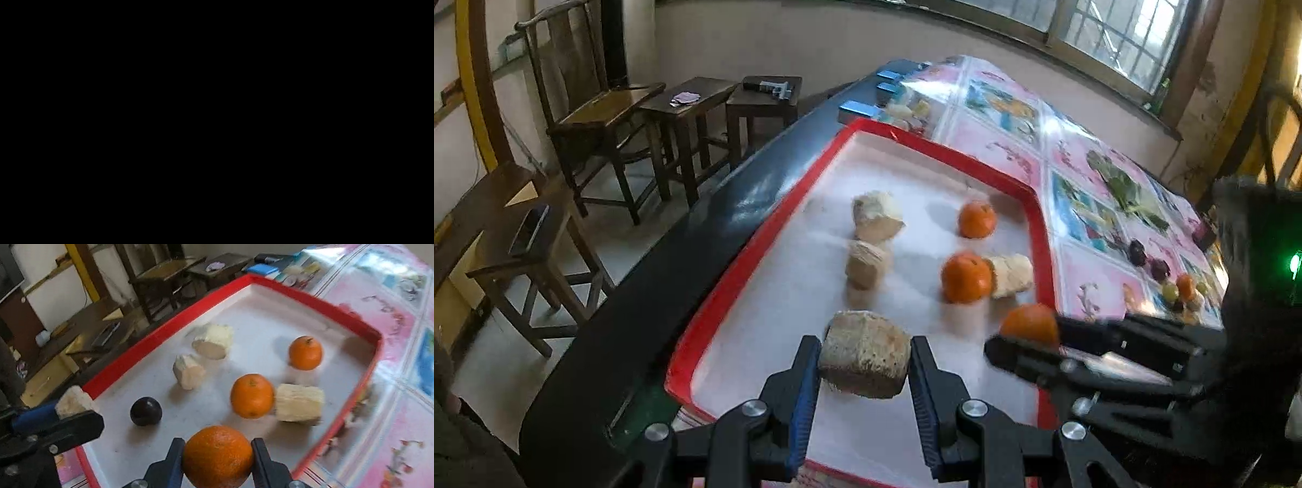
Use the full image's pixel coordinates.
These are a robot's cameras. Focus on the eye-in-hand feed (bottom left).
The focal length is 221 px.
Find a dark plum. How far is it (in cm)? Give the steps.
Position in the image: (146, 411)
Edge pixels: (144, 396), (147, 425)
Apparent span = √((147 − 144)² + (425 − 396)²) = 29 px
True span ≈ 2.6 cm
Distance from the camera = focal length × true span ÷ apparent span = 221 × 2.6 ÷ 29 = 19.8 cm
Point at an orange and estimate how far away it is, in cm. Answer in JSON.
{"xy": [217, 459], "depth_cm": 9.9}
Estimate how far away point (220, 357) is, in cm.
22.1
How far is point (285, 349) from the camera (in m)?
0.222
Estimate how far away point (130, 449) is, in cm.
18.5
